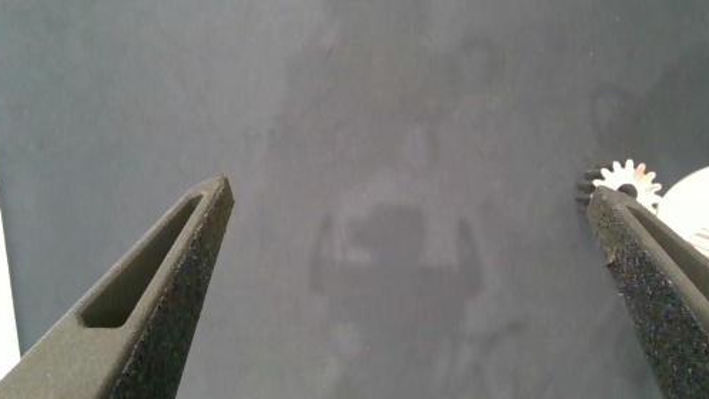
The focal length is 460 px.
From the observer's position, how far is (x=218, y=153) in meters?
0.38

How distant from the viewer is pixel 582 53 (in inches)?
14.30

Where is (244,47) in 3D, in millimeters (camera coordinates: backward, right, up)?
(-380, -88, 123)

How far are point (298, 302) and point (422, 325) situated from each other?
0.337 feet

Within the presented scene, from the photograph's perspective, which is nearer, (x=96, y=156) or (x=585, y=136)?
(x=585, y=136)

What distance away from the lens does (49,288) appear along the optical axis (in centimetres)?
39.0

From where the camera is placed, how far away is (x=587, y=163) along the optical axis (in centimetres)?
36.3

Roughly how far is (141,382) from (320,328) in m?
0.31

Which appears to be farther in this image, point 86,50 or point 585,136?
point 86,50

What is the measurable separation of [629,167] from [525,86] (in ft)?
0.34

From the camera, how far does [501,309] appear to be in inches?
14.46

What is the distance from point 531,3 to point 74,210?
1.337 feet

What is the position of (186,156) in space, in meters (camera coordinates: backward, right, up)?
(-0.383, -0.137, 0.035)

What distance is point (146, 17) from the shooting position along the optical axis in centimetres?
38.5

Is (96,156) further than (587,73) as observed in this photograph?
Yes

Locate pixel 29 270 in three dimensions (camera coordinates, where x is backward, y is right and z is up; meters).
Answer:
(-0.392, -0.270, -0.059)

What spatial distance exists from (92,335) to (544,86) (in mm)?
367

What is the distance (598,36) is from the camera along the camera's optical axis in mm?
362

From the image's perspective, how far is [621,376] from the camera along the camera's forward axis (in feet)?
1.18

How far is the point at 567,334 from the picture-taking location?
36.3 cm

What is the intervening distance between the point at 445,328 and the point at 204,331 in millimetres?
198
